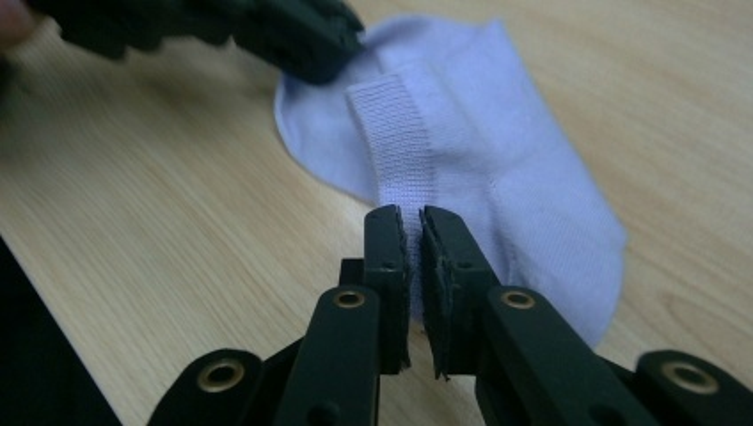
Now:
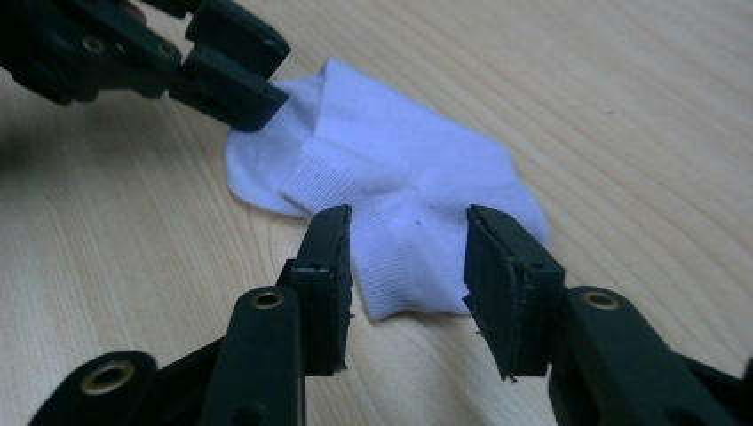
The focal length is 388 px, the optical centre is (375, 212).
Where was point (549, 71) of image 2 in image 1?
out of view
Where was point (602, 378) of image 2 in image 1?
on the gripper
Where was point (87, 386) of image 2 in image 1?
on the gripper
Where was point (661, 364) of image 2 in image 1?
on the gripper
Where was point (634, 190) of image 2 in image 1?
out of view
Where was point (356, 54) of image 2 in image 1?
out of view
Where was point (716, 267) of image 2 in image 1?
out of view
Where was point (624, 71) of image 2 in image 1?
out of view
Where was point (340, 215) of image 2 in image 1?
on the gripper
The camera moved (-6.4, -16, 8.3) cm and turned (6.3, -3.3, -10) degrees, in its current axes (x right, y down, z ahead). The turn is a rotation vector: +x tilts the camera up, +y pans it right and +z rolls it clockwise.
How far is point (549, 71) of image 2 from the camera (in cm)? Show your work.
Match in image 1: out of view, so can't triangulate
Depth ≈ 19.5 cm
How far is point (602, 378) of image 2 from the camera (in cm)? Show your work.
Match in image 1: it moves with the camera, so can't triangulate
Depth ≈ 5.2 cm
